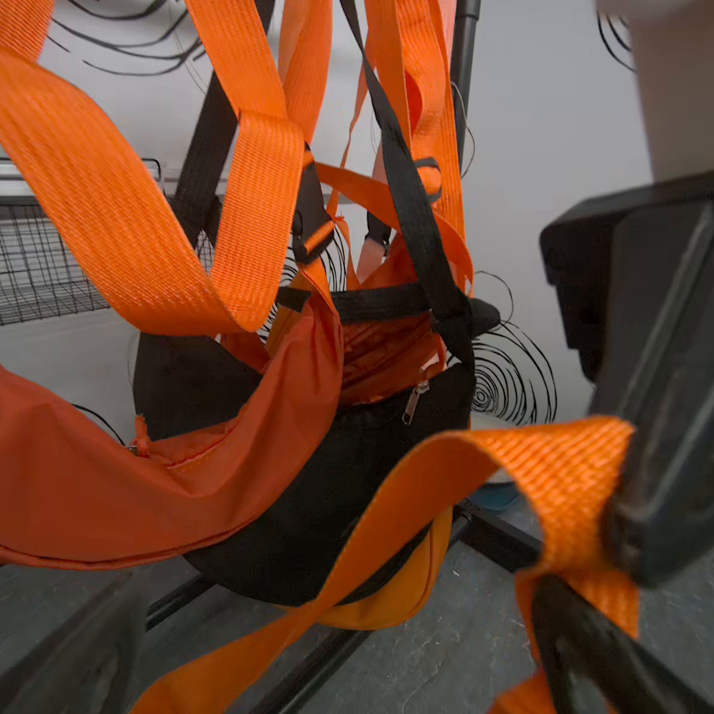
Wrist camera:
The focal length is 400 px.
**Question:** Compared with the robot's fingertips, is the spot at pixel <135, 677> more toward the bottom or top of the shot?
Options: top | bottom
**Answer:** bottom

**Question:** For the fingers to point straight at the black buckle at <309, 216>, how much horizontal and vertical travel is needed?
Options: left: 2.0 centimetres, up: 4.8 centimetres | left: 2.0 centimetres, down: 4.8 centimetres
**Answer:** left: 2.0 centimetres, up: 4.8 centimetres

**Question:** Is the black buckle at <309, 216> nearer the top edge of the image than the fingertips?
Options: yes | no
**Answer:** yes

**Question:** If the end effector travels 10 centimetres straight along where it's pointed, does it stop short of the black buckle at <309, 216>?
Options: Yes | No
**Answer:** Yes

